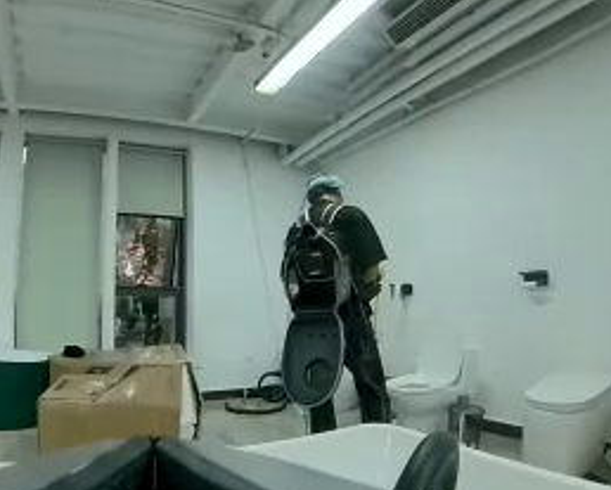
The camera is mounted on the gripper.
- the spot at (124,88) camera distance: 2.70 m.
- the spot at (235,282) range from camera: 3.40 m.
- lens-to-spot at (417,318) distance: 3.03 m.
